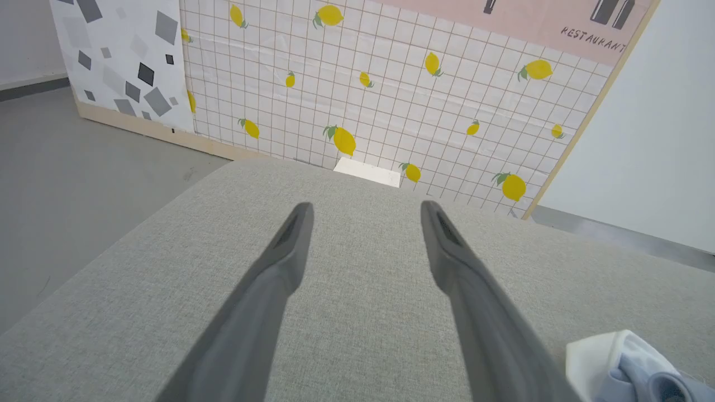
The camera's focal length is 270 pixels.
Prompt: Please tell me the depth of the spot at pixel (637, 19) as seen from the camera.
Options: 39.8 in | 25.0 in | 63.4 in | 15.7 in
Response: 25.0 in

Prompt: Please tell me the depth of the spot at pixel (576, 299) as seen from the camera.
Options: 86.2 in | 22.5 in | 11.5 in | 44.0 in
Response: 11.5 in

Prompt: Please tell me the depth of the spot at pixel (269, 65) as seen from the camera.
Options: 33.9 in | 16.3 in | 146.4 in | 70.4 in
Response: 33.9 in

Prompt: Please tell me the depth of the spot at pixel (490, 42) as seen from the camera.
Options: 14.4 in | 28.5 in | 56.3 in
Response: 28.5 in

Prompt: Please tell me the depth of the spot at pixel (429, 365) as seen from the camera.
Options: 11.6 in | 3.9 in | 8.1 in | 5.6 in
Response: 8.1 in

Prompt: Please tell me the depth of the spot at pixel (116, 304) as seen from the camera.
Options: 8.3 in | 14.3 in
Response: 8.3 in

